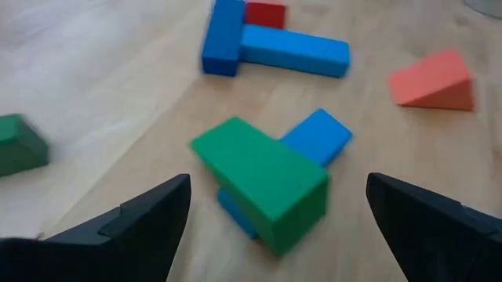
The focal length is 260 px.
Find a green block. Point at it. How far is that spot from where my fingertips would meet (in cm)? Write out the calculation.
Where the fingertips would meet: at (276, 187), depth: about 11.0 cm
Green block: at (274, 182), depth: about 9.4 cm
Forward = object depth - fingertip depth = 9.4 - 11.0 = -1.6 cm
Right of the fingertips: about -0.2 cm
Down from the fingertips: about -0.4 cm
Distance = sqrt(forward^2 + right^2 + down^2) = sqrt((-1.6)^2 + (-0.2)^2 + (-0.4)^2) = 1.7 cm
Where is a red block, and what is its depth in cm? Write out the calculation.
Pixel: (265, 12)
Edges: (246, 12), (285, 15)
Size in pixels = sqrt((285 - 246)^2 + (15 - 12)^2) = 39 px
Real size: about 2.9 cm
Distance = focal length * real size / size in pixels = 260 * 2.9 / 39 = 19.3 cm
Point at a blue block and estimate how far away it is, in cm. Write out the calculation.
Pixel: (274, 47)
Edges: (241, 41), (349, 60)
Size in pixels = sqrt((349 - 241)^2 + (60 - 41)^2) = 110 px
Real size: about 7.4 cm
Distance = focal length * real size / size in pixels = 260 * 7.4 / 110 = 17.5 cm
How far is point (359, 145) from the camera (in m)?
0.151
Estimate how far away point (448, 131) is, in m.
0.166
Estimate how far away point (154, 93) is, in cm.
15.5
